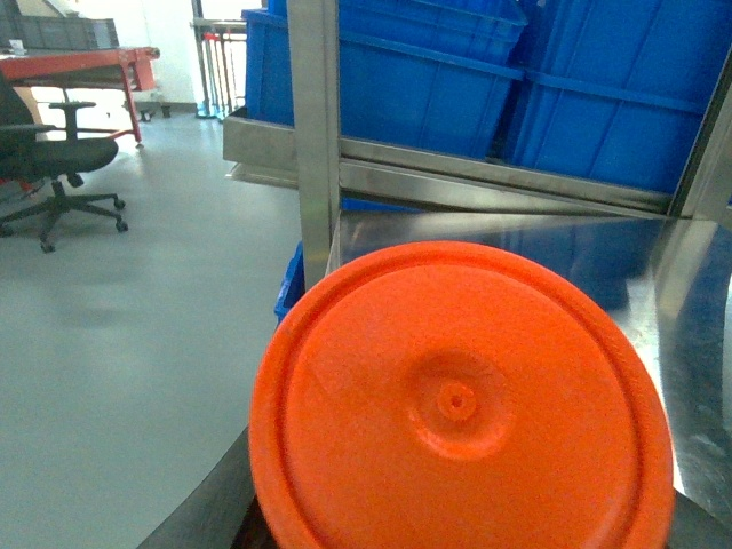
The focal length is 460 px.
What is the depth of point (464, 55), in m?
0.769
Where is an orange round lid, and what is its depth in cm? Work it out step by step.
Location: (451, 399)
Edges: (254, 395), (657, 395)
Size in the image = 657 - 254 = 403 px
True size ≈ 5.7 cm
Distance = focal length * true size / size in the image = 460 * 5.7 / 403 = 6.5 cm
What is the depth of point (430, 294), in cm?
6.6
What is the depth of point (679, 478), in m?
0.325
